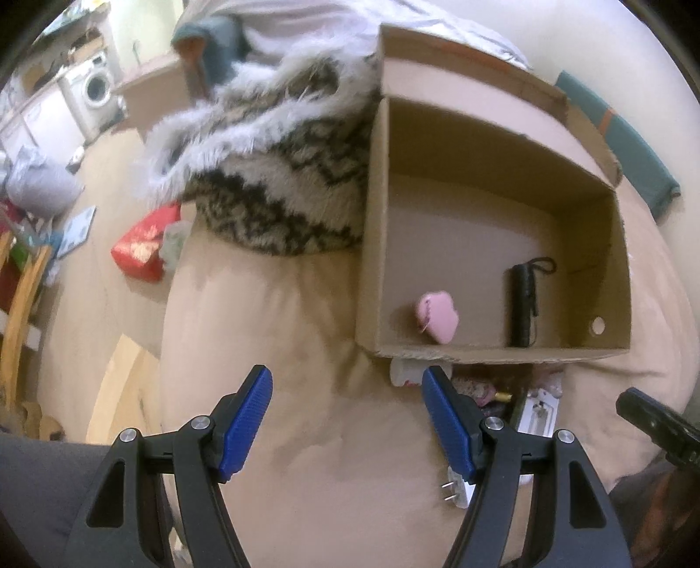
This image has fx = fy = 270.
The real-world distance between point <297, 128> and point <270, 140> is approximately three centimetres.
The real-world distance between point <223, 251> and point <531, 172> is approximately thirty-three centimetres.
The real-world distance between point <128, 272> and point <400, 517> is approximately one hundred centimetres.
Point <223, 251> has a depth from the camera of twenty-six centimetres.
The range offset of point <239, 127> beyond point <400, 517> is five centimetres.
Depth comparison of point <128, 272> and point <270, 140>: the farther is point <128, 272>.
